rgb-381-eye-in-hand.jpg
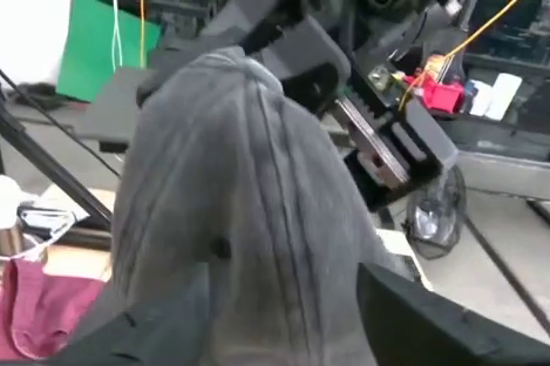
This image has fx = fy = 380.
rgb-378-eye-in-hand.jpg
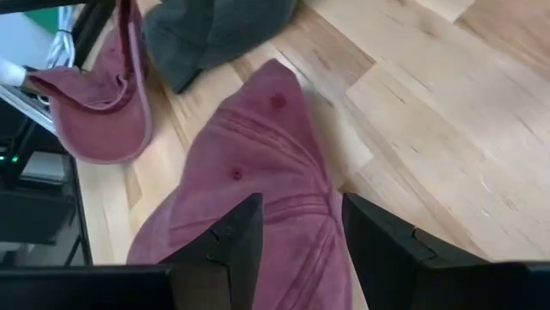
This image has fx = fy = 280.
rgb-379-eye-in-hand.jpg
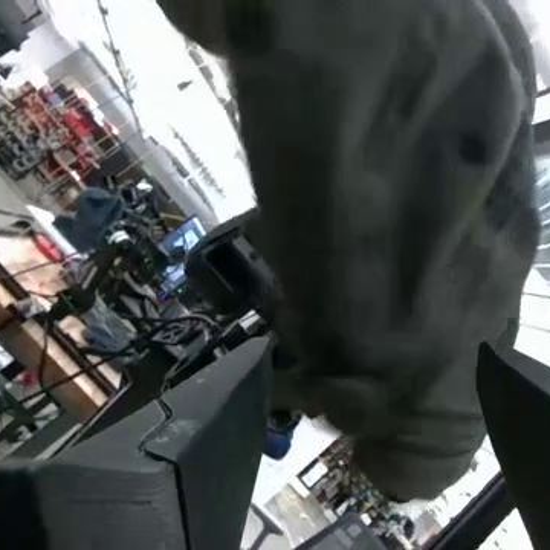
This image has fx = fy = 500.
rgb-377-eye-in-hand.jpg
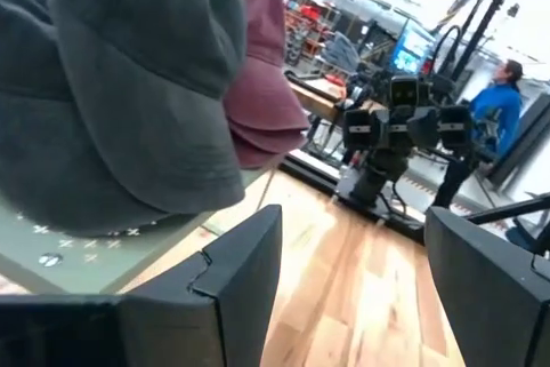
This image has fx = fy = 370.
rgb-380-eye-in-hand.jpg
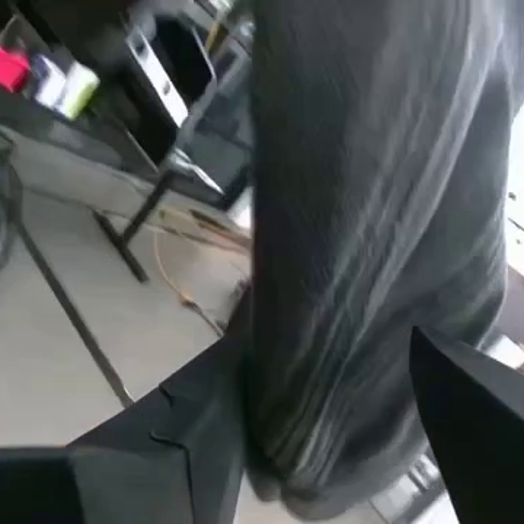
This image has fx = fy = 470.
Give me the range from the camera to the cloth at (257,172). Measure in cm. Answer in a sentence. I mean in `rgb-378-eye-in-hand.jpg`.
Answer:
The camera is 16.6 cm from the cloth at (257,172).
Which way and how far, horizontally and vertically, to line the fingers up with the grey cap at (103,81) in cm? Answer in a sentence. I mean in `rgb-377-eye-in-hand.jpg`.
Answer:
That's 13.1 cm to the left and 2.9 cm up.
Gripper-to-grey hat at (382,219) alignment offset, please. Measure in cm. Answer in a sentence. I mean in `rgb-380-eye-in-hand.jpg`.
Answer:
Adjust 0.6 cm to the right and 3.2 cm up.
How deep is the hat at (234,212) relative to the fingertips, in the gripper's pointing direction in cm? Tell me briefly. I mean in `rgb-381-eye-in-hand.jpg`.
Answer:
Approximately 1.0 cm.
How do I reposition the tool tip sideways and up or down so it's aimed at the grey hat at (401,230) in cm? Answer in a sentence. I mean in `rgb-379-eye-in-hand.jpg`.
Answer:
The move is 0.8 cm to the right and 2.6 cm up.
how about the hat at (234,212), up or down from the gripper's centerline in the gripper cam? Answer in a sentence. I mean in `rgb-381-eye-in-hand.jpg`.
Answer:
Move the hand up.
